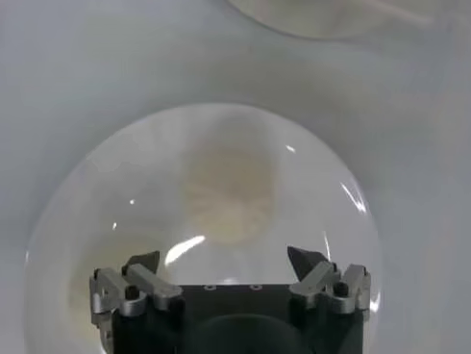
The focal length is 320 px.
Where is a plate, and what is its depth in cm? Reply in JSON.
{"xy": [213, 186], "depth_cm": 27.9}
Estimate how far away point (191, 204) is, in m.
0.277
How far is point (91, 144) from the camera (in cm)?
26.4
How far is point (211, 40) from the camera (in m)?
0.282
